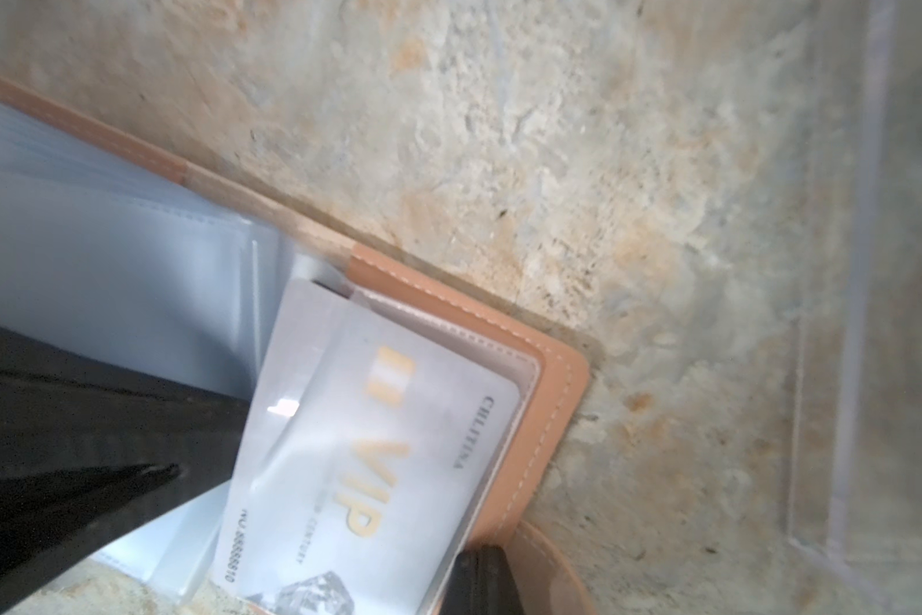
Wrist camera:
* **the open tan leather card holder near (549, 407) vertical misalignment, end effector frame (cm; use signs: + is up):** 3.6
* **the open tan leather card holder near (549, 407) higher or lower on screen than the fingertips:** higher
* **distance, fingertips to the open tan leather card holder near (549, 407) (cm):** 4.0
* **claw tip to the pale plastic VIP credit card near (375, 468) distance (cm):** 3.5
